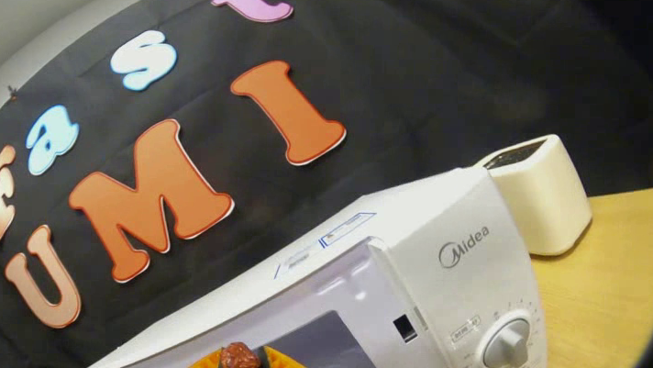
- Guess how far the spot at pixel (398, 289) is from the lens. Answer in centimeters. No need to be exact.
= 14
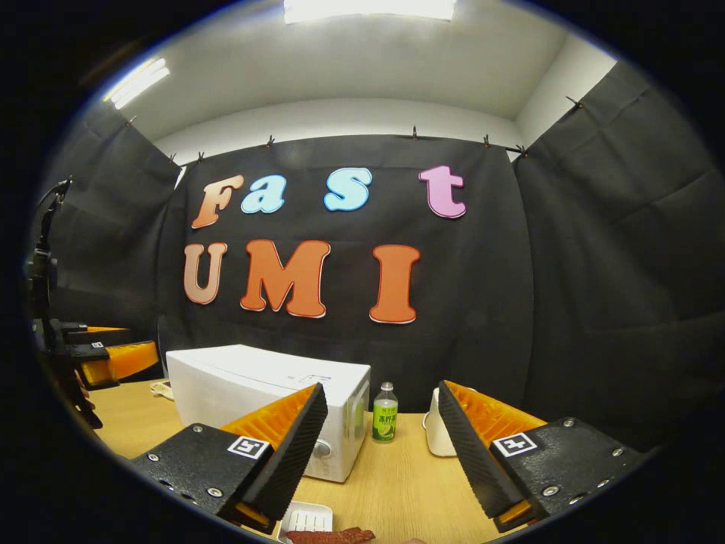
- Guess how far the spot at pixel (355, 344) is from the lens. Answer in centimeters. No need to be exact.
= 75
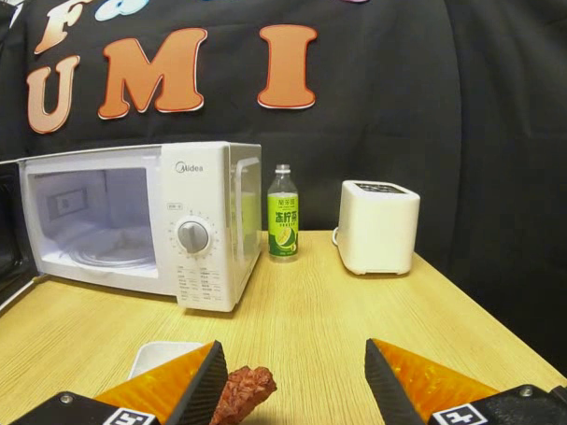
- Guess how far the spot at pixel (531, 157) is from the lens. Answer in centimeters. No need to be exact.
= 55
